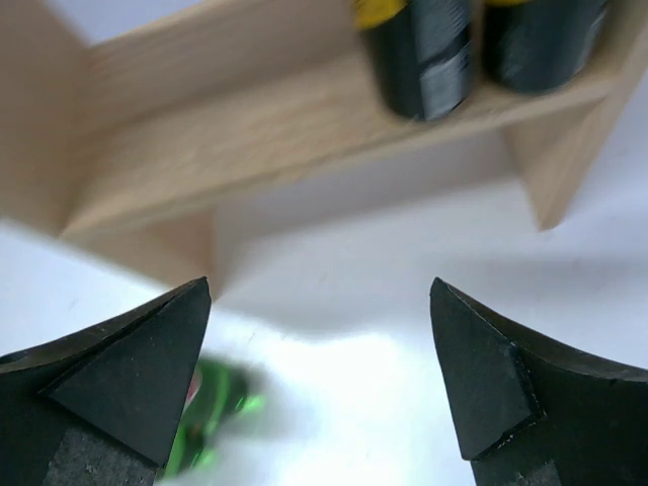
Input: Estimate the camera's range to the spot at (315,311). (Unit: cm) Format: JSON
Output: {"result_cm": 43.6}
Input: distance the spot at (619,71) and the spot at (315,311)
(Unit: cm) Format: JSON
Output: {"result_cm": 33.0}
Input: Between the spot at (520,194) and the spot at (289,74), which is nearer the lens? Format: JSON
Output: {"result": "spot at (289,74)"}
